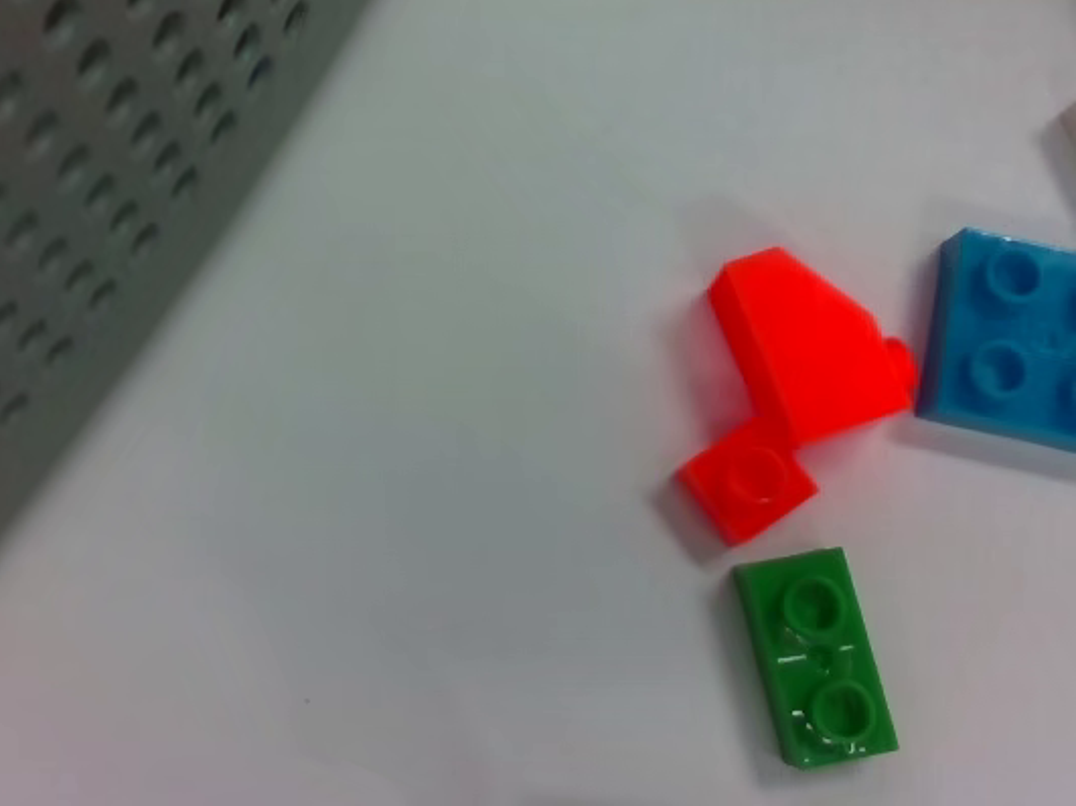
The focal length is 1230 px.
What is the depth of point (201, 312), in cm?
21.8
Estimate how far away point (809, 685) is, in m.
0.190
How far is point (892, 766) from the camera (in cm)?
19.4
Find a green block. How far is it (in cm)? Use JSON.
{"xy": [813, 657], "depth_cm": 19.1}
